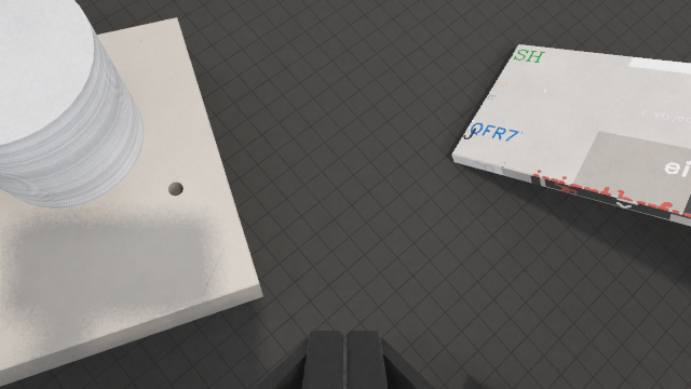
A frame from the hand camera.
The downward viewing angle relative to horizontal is 71°.
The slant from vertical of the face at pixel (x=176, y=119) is 90°.
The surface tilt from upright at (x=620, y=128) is 56°.
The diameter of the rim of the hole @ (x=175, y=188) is 0.5 centimeters.
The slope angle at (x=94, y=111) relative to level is 90°.
